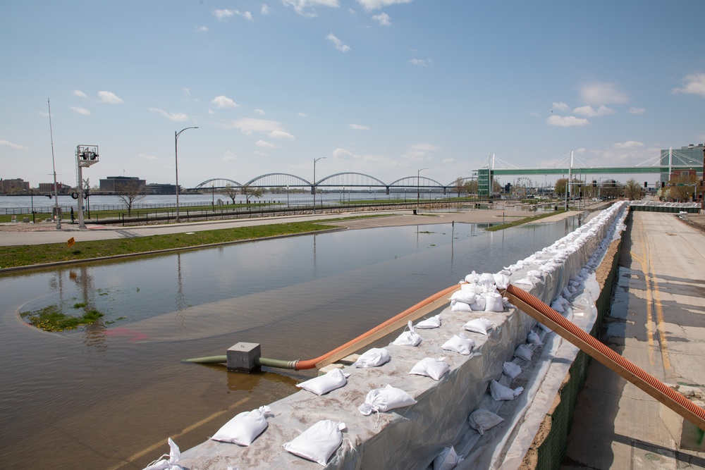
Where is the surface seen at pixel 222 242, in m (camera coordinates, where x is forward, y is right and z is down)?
(28.11, -8.45, 0.50)

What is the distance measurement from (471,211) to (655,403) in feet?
225

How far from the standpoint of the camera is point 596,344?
602 cm

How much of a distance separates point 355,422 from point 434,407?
105 centimetres

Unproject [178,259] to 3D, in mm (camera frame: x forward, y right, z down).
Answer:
(22297, -8995, 1272)

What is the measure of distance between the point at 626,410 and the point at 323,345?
585 cm

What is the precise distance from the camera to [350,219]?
4859 centimetres

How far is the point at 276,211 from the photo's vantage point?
198ft

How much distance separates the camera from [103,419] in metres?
6.92

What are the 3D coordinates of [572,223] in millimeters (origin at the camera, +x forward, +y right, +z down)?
(45750, 23230, -1193)

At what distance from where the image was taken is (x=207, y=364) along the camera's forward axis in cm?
909

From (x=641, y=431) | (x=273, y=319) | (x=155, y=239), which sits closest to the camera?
(x=641, y=431)

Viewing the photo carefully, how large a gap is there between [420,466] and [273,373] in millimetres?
4960

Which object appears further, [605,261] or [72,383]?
[605,261]

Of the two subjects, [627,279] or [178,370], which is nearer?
[178,370]

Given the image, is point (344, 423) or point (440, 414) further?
point (440, 414)

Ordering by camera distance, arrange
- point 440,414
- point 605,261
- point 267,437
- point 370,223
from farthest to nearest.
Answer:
1. point 370,223
2. point 605,261
3. point 440,414
4. point 267,437

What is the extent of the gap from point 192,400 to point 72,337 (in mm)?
5295

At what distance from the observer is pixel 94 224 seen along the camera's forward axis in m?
37.9

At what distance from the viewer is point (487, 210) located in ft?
253

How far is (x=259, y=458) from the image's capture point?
10.7 ft

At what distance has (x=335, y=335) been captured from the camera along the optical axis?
10.6m

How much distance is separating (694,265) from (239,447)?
2463 cm
